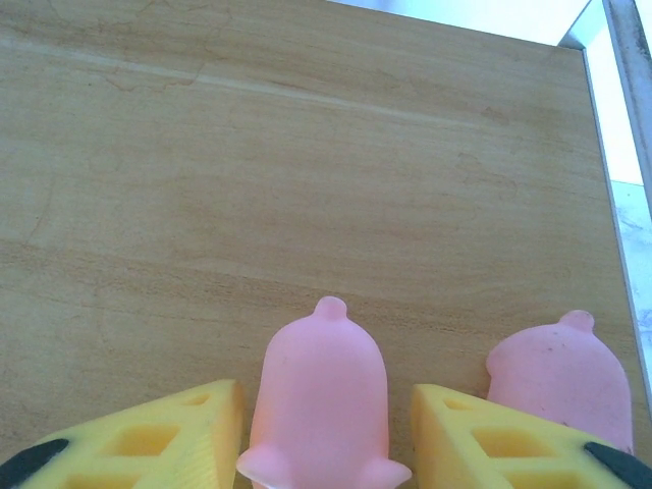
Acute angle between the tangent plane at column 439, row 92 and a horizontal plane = 0°
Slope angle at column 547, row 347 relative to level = 41°
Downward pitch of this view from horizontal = 66°
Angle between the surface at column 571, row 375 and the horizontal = 20°
